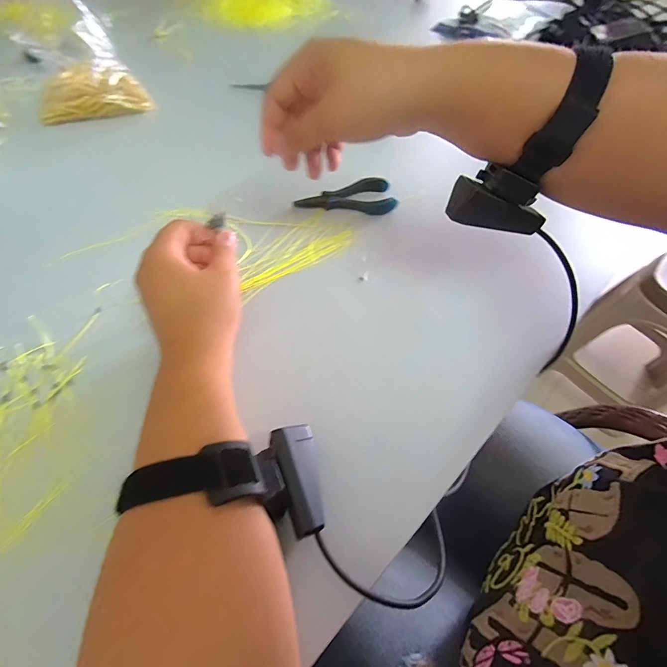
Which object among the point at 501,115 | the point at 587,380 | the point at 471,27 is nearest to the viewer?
the point at 501,115

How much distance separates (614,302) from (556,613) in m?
0.973

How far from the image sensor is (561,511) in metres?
0.241

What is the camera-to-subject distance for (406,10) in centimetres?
86.5

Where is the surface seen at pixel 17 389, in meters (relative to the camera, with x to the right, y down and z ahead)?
(-0.253, 0.045, 0.285)

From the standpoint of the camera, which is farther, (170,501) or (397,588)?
(397,588)

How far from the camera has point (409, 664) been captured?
334mm

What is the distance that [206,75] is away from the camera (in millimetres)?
684

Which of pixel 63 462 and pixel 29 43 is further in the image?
pixel 29 43

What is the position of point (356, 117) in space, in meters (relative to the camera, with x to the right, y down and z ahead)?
(0.018, -0.164, 0.271)

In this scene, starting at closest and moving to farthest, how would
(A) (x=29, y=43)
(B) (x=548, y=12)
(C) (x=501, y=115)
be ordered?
(C) (x=501, y=115) → (A) (x=29, y=43) → (B) (x=548, y=12)

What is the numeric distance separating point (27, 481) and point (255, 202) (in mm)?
691

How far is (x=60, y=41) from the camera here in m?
0.536

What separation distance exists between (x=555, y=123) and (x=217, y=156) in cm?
70.5

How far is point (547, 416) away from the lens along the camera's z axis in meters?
0.493

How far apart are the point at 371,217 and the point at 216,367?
0.891 feet

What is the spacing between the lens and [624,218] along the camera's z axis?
269 mm

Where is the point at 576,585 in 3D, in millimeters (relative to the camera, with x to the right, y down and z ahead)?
(140, 145, 205)

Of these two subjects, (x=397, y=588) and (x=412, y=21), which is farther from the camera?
(x=412, y=21)

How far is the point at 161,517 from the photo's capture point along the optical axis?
0.586 ft

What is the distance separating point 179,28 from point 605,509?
89.2 cm

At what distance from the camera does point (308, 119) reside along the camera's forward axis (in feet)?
0.911

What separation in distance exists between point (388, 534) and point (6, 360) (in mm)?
354
